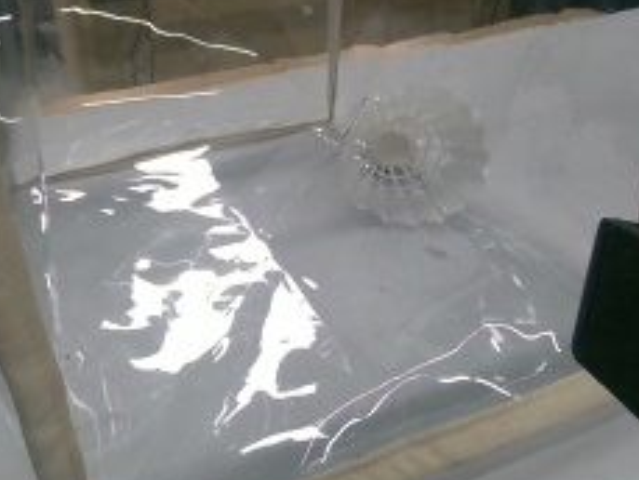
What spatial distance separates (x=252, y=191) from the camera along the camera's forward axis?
0.316m

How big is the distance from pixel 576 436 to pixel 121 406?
13.4 cm

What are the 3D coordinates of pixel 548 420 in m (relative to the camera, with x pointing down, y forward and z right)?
(0.050, 0.182, 0.062)

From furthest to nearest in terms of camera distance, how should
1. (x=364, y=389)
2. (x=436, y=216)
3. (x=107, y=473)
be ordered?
(x=436, y=216) → (x=364, y=389) → (x=107, y=473)

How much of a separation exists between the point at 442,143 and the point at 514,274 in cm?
14.1

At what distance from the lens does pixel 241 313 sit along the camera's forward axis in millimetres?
228

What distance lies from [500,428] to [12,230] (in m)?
0.141

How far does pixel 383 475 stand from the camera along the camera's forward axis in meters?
0.161

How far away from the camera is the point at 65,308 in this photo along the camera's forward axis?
0.224m

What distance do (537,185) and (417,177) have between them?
59mm

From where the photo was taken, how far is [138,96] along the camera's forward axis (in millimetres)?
384

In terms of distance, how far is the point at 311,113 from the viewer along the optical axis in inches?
15.96

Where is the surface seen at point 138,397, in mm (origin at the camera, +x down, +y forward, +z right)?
(51, 189, -58)

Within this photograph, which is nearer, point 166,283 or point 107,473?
point 107,473

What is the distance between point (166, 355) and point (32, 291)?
10.0cm

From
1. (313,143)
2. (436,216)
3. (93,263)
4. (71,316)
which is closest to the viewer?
(71,316)

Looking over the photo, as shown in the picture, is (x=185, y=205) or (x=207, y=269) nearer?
(x=207, y=269)

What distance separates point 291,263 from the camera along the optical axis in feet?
0.850

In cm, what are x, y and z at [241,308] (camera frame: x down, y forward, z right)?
(2.6, 23.1, -3.0)

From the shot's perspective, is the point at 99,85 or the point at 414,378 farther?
the point at 99,85

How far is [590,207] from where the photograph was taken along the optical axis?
30.9cm

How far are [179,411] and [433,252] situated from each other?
0.442 feet

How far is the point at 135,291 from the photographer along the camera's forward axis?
0.236m
